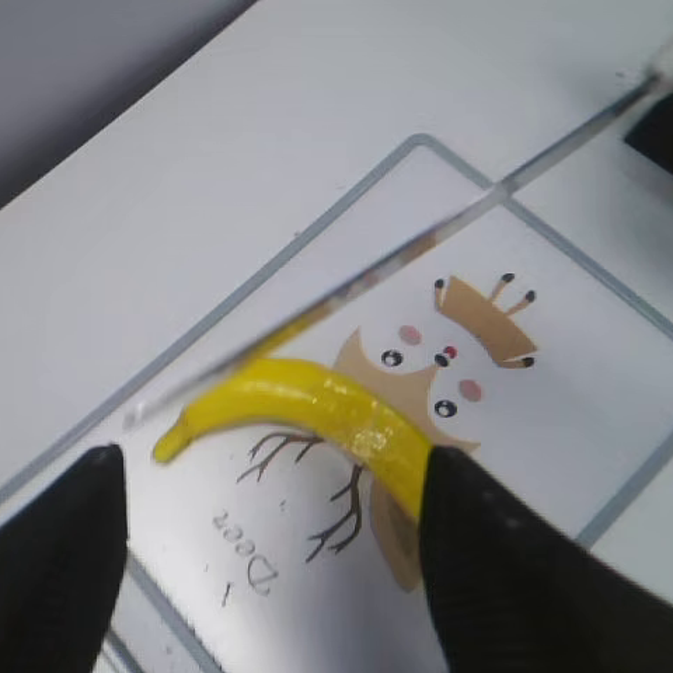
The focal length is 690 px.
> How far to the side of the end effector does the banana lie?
Right 0.6 inches
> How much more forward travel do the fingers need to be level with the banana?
8.0 inches
